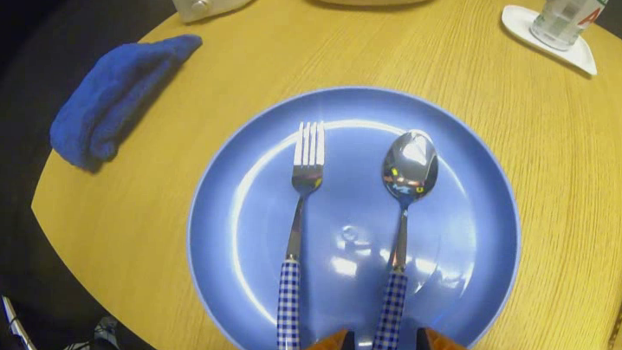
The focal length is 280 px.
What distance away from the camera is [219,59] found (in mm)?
298

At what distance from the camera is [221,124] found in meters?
0.24

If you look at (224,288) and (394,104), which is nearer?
(224,288)

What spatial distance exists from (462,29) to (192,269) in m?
0.37

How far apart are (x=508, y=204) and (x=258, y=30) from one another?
0.35m

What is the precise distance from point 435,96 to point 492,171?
0.322ft

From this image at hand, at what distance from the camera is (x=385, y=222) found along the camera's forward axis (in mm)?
167

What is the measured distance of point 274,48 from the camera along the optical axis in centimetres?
28.3

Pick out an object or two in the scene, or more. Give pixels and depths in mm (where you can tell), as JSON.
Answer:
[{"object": "blue plate", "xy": [471, 186], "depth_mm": 162}, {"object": "can", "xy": [572, 4]}, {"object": "blue cloth", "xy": [113, 95]}, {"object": "fork", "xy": [295, 238], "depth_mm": 165}, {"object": "spoon", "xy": [403, 222], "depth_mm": 163}]

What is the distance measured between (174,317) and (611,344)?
13.96 inches

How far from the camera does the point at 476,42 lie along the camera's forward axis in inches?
9.64

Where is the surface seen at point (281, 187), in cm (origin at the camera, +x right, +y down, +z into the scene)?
(-2.0, 0.9, 18.9)

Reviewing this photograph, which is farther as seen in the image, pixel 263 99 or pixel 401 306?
pixel 263 99

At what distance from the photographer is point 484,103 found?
203 mm

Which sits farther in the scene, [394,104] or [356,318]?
[394,104]

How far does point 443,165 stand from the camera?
17.5 centimetres

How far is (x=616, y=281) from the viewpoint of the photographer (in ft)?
0.35

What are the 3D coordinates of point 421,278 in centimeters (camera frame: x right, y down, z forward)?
(6.3, 6.9, 14.6)
